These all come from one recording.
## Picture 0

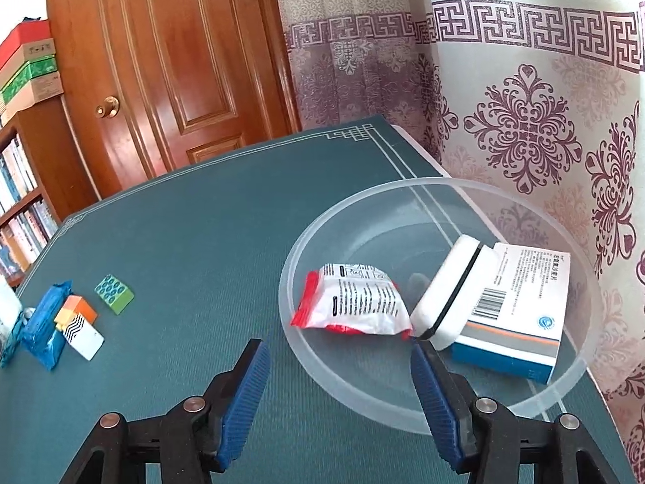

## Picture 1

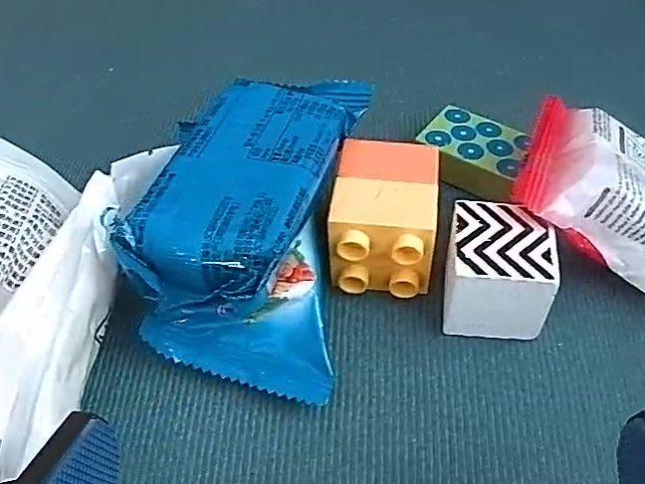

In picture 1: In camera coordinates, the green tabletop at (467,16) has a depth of 13in.
